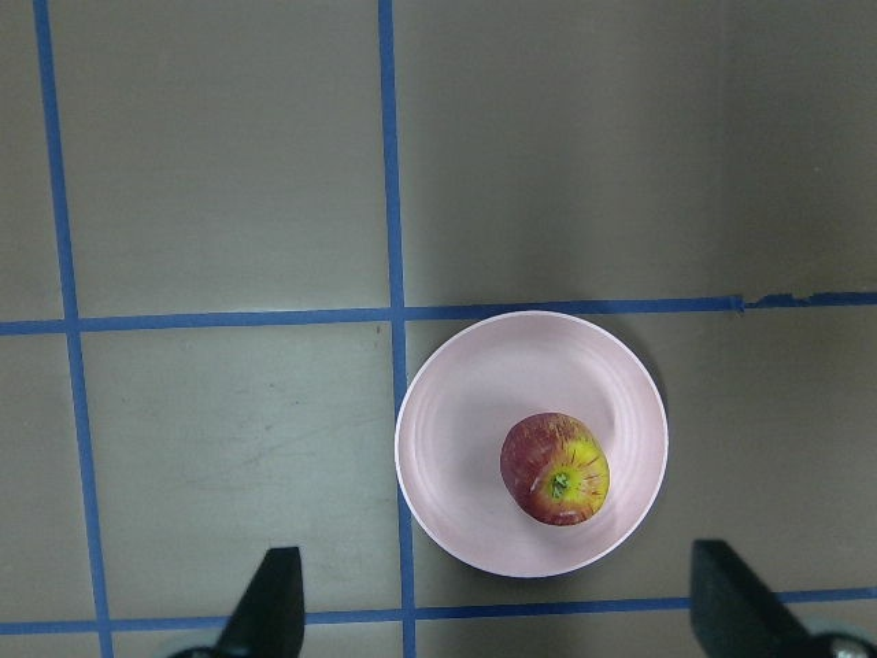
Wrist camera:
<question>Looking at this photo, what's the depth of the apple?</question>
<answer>Somewhere near 41.1 cm.</answer>
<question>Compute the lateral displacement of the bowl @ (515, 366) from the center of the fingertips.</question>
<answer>4.2 cm to the right, approximately.</answer>
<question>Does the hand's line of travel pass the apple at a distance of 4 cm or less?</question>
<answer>no</answer>
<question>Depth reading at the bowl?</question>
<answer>It's 46.9 cm away.</answer>
